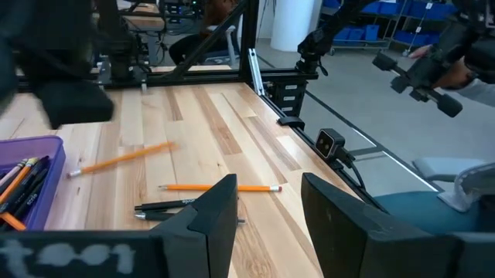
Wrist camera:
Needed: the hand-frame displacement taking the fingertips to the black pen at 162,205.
Left by 0.131 m, down by 0.147 m, forward by 0.198 m

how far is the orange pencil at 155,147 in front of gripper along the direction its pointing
0.342 m

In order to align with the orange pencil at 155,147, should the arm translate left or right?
Left

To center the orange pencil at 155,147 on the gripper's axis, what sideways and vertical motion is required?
Left by 0.187 m, down by 0.116 m

